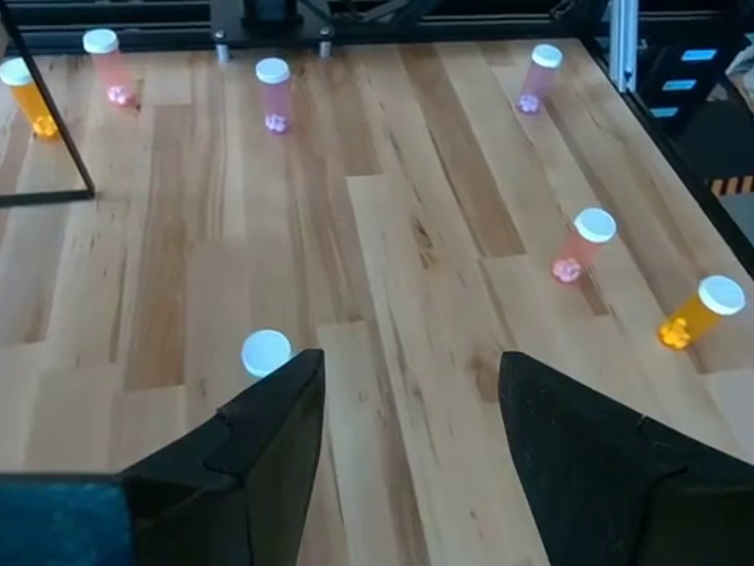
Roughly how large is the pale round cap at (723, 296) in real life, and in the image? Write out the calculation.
True span ≈ 2.7 cm
Opposite edges: (705, 278), (737, 310)
Span in pixels = √((737 - 705)² + (310 - 278)²) = 45 px
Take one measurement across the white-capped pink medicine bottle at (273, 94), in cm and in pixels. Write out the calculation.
True span ≈ 6.4 cm
Opposite edges: (273, 58), (273, 132)
Span in pixels = 132 - 58 = 74 px
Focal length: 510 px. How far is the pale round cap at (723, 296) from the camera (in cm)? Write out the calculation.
Distance = focal length × true span / span in pixels = 510 × 2.7 / 45 = 30.6 cm
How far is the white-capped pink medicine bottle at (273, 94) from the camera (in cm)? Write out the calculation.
Distance = focal length × true span / span in pixels = 510 × 6.4 / 74 = 44.1 cm
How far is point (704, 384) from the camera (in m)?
0.359
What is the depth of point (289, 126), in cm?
47.5
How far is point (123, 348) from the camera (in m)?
0.338
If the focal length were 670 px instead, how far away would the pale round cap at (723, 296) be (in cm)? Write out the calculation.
Distance = focal length × true span / span in pixels = 670 × 2.7 / 45 = 40.2 cm
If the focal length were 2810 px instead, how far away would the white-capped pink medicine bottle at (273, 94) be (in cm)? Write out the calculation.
Distance = focal length × true span / span in pixels = 2810 × 6.4 / 74 = 243.0 cm
